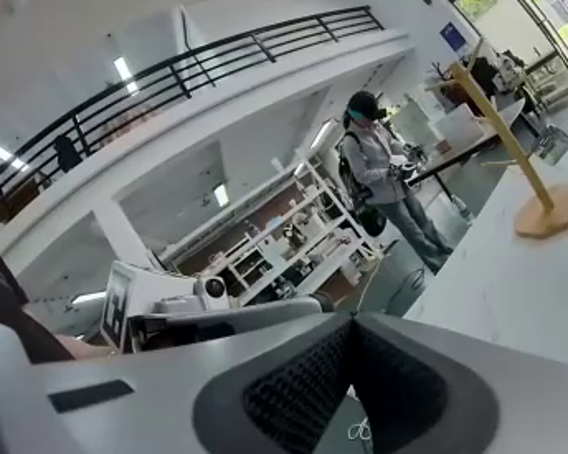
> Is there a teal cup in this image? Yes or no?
No
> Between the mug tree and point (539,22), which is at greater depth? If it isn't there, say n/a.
Point (539,22)
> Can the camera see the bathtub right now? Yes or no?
No
